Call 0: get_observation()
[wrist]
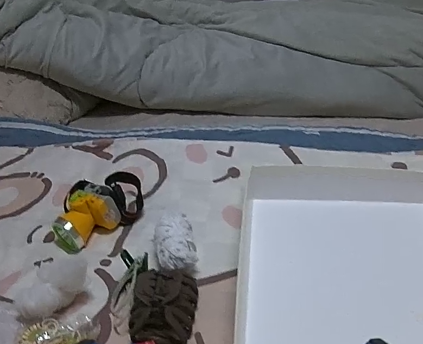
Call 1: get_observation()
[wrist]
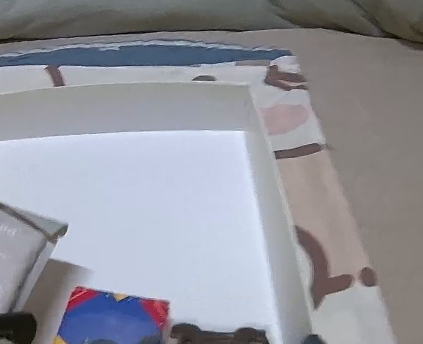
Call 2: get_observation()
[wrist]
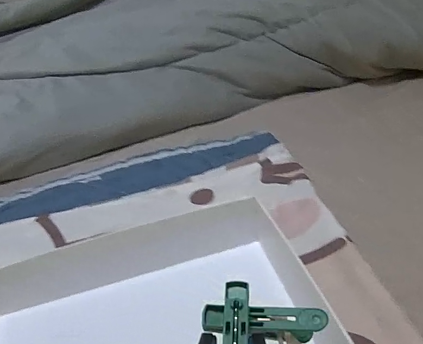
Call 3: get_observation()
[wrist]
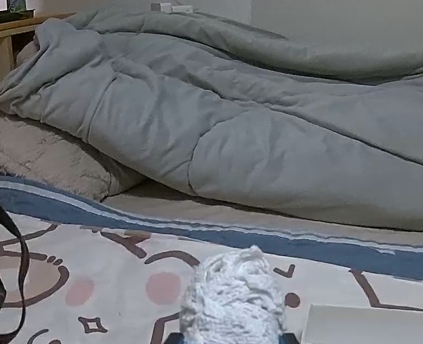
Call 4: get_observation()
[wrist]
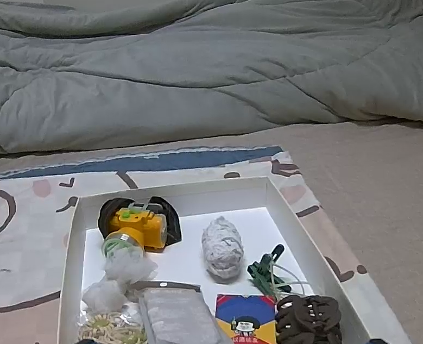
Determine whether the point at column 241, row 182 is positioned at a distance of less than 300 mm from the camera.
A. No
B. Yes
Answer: A
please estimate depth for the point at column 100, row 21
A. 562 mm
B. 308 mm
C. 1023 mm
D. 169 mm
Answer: C
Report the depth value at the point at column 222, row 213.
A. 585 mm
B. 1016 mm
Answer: A
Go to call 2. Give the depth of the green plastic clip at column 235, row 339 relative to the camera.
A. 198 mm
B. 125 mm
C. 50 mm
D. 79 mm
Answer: B
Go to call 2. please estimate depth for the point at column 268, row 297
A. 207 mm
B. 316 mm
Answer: B
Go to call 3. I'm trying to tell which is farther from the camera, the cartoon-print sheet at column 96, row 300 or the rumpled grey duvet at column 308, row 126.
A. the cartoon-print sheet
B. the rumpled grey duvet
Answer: B
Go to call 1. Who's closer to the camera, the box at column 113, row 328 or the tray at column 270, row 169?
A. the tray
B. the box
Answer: B
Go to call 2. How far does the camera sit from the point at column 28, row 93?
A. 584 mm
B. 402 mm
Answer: A
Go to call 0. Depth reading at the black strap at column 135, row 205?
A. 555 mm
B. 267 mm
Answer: A
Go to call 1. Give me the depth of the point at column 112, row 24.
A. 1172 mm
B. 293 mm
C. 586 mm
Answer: C
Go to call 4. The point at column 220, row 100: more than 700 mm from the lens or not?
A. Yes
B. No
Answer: A
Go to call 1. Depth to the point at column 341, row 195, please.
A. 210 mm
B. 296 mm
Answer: B
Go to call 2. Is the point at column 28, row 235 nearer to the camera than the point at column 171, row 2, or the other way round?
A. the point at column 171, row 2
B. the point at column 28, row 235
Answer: B
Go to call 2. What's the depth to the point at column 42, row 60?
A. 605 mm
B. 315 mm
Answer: A
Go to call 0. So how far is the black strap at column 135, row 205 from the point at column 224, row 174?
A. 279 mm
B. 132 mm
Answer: B
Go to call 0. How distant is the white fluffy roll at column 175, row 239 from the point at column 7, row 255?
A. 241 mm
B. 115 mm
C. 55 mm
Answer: A
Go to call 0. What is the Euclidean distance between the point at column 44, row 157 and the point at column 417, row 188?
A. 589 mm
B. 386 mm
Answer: A
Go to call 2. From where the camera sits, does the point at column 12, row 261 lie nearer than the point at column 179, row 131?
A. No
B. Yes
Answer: B
